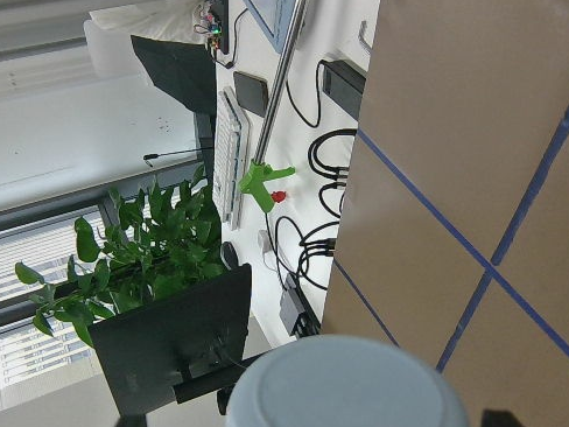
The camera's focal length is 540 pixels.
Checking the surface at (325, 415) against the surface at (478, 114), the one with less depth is the surface at (325, 415).
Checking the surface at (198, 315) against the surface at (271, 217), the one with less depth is the surface at (198, 315).
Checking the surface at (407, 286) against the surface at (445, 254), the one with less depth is the surface at (445, 254).
